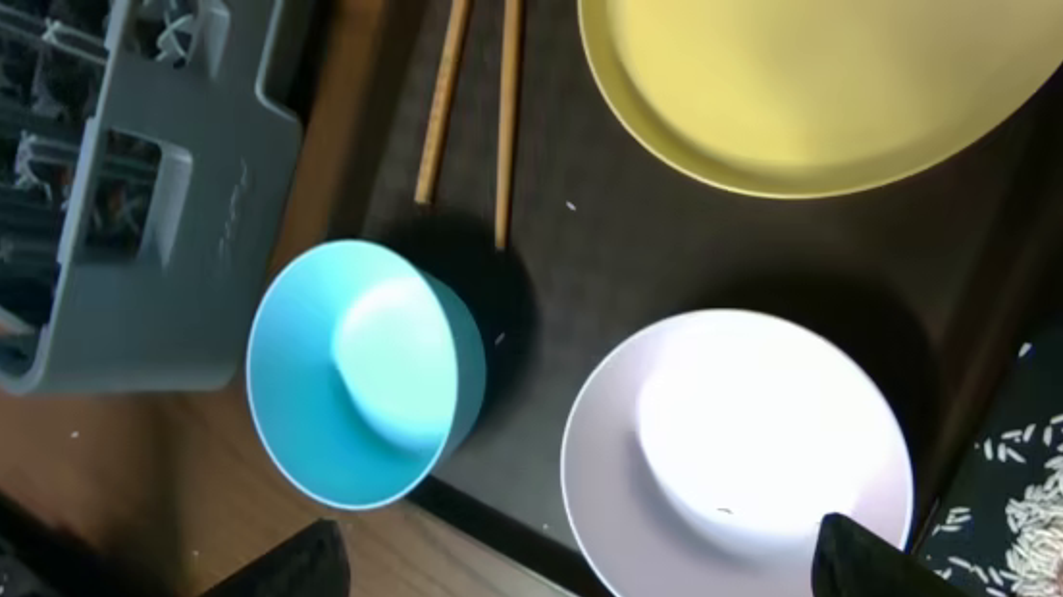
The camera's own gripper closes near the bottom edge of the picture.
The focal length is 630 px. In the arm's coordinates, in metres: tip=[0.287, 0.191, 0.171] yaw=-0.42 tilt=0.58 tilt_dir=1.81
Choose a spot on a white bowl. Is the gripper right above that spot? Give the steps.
White bowl: pixel (734, 436)
Spot straight below the gripper: (726, 438)
Error right in the picture ≈ 0.003 m
Error up in the picture ≈ 0.001 m
Picture right, in the arm's axes = (cos(yaw), sin(yaw)) = (cos(-0.42), sin(-0.42)) = (0.913, -0.408)
Picture up, in the arm's axes = (-sin(yaw), cos(yaw)) = (0.408, 0.913)
Move = error right × picture right + error up × picture up = 0.003 × (0.913, -0.408) + 0.001 × (0.408, 0.913) = (0.003, 0.000) m
New position = tip + move = (0.287, 0.191) + (0.003, 0.000) = (0.290, 0.191) m
Length of the move = √(0.003² + 0.000²) = 0.003 m
Lined up (within 0.02 m)? 0.003 < 0.02, so yes
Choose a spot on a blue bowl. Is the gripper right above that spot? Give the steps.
Blue bowl: pixel (366, 347)
Spot straight below the gripper: (726, 438)
Error right in the picture ≈ -0.185 m
Error up in the picture ≈ 0.037 m
Picture right, in the arm's axes = (cos(yaw), sin(yaw)) = (cos(-0.42), sin(-0.42)) = (0.913, -0.408)
Picture up, in the arm's axes = (-sin(yaw), cos(yaw)) = (0.408, 0.913)
Move = error right × picture right + error up × picture up = -0.185 × (0.913, -0.408) + 0.037 × (0.408, 0.913) = (-0.154, 0.109) m
New position = tip + move = (0.287, 0.191) + (-0.154, 0.109) = (0.133, 0.300) m
Length of the move = √((-0.154)² + 0.109²) = 0.189 m
Lined up (within 0.02 m)? 0.189 ≥ 0.02, so no
